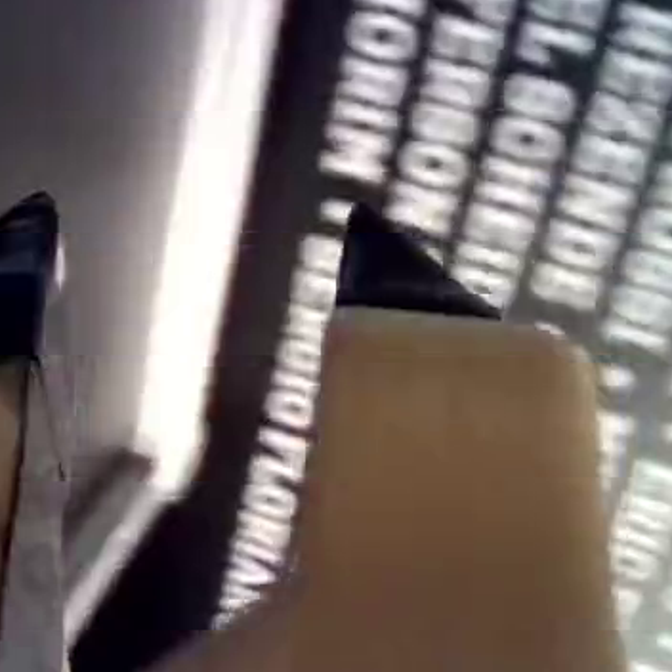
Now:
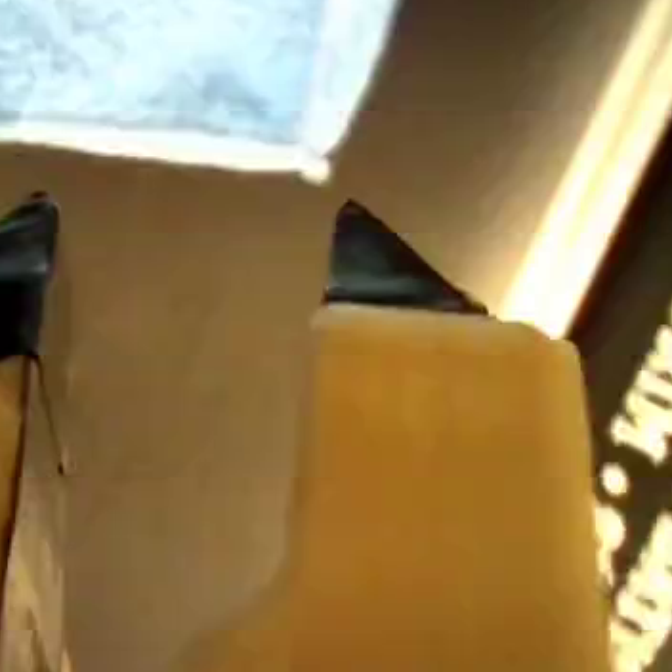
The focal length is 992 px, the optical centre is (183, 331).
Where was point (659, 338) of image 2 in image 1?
[354, 66]
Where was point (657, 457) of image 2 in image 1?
[369, 177]
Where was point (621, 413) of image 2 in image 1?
[332, 143]
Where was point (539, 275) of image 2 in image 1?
[238, 20]
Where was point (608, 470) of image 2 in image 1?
[329, 199]
